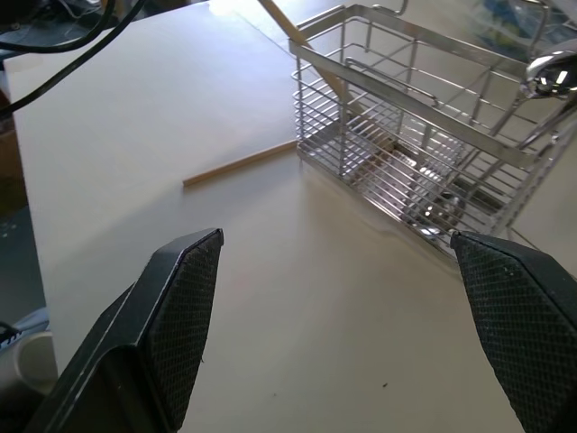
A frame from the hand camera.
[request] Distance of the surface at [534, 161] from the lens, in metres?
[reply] 0.210
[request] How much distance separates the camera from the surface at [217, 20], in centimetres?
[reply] 62.6
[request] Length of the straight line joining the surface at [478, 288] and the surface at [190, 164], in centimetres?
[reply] 36.2
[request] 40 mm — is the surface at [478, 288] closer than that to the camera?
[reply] No
